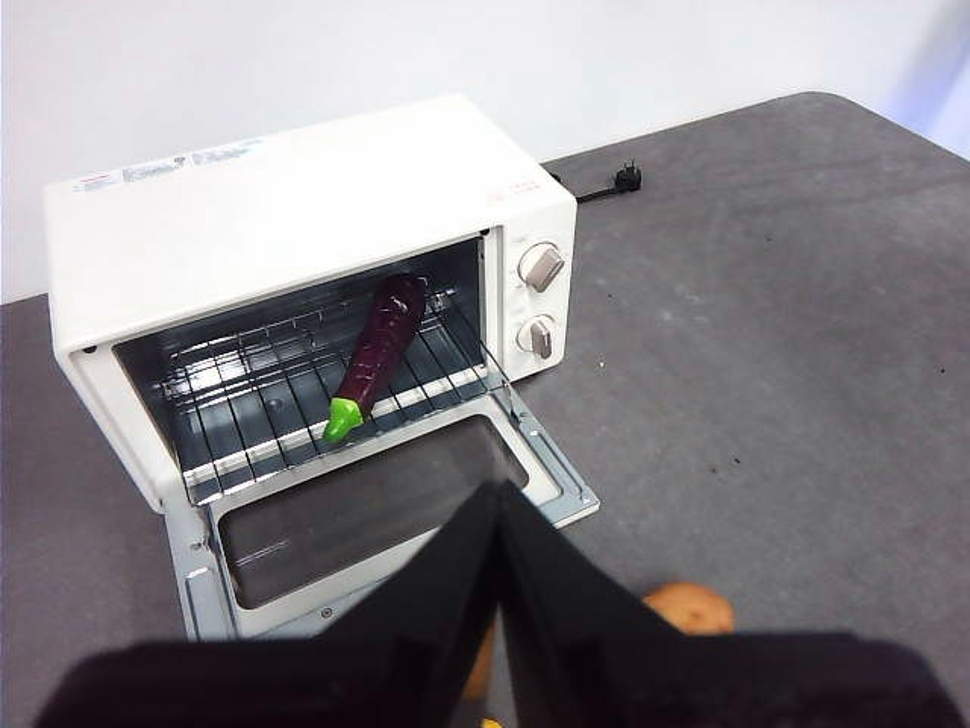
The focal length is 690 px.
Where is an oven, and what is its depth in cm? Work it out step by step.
Position in the image: (290, 182)
Edges: (100, 427), (567, 321)
Apparent span = sqrt((567 - 100)**2 + (427 - 321)**2) = 479 px
True span ~ 36.1 cm
Depth = focal length * true span / apparent span = 690 * 36.1 / 479 = 52.0 cm
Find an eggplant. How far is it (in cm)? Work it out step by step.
Position in the image: (376, 357)
Edges: (353, 351), (394, 368)
Apparent span = sqrt((394 - 353)**2 + (368 - 351)**2) = 44 px
True span ~ 3.4 cm
Depth = focal length * true span / apparent span = 690 * 3.4 / 44 = 53.3 cm
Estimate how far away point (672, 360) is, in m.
0.68
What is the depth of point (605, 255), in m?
0.81
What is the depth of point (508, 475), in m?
0.59
